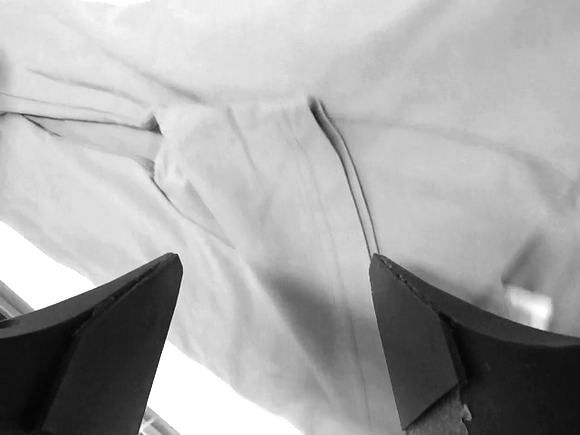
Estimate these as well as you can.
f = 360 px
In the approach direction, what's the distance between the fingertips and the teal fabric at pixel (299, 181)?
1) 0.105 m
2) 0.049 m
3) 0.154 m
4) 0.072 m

4) 0.072 m

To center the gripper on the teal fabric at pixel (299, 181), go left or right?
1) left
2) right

2) right

